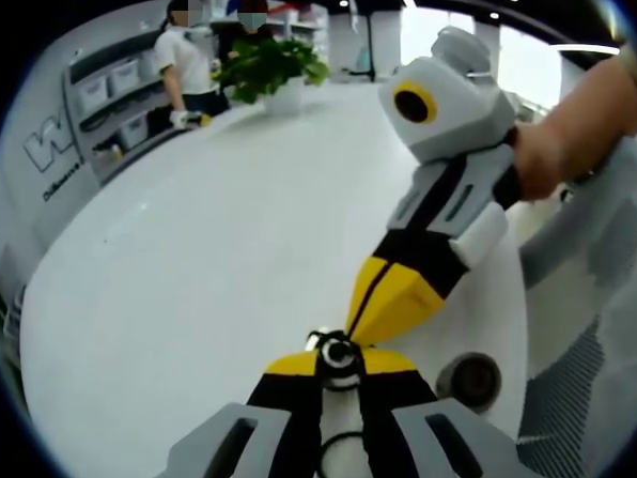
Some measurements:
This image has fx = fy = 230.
Report the depth value at pixel (203, 328). Use a full sentence.
Answer:
The depth of pixel (203, 328) is 6.2 inches.
Work out how far pixel (375, 175) is from the camera's viewpoint. Use a full sentence.
Answer:
In camera coordinates, pixel (375, 175) has a depth of 11.7 inches.
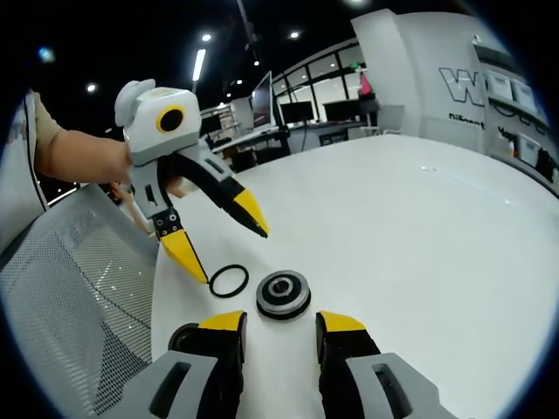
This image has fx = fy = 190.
Report the depth value at pixel (356, 206). Use a full sentence.
Answer:
The depth of pixel (356, 206) is 10.1 inches.
Work out how far pixel (348, 116) is from the camera's viewpoint. Use a full sentence.
Answer:
In camera coordinates, pixel (348, 116) has a depth of 92.7 inches.
